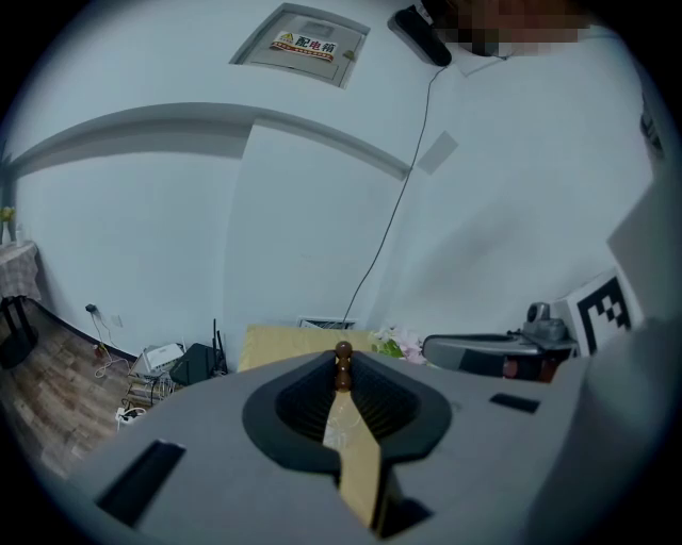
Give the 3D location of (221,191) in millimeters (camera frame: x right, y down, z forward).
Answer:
(-487, -329, 521)

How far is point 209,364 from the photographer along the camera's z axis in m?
0.536

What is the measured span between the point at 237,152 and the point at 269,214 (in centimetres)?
31.8

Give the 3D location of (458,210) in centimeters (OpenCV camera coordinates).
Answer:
(44.3, -23.4, 50.8)

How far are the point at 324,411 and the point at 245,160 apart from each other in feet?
2.246

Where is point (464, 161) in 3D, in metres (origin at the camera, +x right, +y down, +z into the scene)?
(0.489, -0.444, 0.474)

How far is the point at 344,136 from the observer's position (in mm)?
498

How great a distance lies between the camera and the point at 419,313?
0.624m

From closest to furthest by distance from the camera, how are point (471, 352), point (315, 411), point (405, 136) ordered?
point (315, 411), point (471, 352), point (405, 136)

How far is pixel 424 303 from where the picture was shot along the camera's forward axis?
60.9 cm

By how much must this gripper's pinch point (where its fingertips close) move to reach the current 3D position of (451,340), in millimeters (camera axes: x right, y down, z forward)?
(92, 9, 14)

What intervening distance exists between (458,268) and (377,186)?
46.1 cm

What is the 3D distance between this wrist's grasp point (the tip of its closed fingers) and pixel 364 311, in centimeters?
72.6

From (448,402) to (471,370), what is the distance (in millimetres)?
93

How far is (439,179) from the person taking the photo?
0.587 metres

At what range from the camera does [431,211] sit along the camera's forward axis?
2.059ft

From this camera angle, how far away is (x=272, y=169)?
0.489 m

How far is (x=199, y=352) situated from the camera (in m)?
0.581

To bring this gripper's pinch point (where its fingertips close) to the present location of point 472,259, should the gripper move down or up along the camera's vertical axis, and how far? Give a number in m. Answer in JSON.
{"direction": "up", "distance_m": 0.096}

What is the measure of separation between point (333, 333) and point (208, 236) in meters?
0.657

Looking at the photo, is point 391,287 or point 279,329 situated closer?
point 279,329

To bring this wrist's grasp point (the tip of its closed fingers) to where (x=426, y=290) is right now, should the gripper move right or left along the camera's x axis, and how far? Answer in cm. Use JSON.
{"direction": "right", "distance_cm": 34.0}

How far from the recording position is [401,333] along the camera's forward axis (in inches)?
15.04

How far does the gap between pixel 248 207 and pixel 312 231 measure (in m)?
0.254

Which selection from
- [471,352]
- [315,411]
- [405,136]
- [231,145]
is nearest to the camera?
[315,411]

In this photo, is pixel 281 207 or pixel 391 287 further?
pixel 391 287

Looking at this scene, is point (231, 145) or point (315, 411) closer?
point (315, 411)
